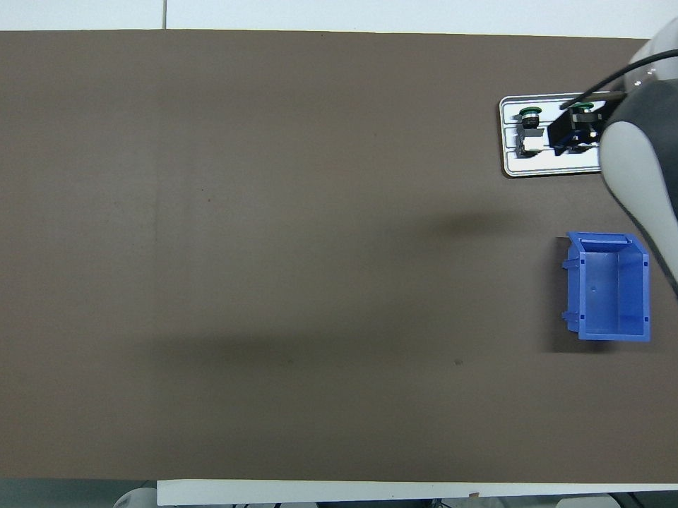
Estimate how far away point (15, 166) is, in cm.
87.0
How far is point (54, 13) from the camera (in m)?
0.89
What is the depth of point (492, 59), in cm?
88.4
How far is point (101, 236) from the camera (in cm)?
84.9
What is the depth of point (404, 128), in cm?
87.7
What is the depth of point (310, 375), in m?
0.84
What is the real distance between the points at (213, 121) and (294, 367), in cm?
46.6
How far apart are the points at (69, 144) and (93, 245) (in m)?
0.20
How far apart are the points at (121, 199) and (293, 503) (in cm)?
60.3
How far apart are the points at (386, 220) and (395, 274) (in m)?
0.10
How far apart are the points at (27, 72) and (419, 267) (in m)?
0.80
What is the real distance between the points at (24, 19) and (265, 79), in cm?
46.1
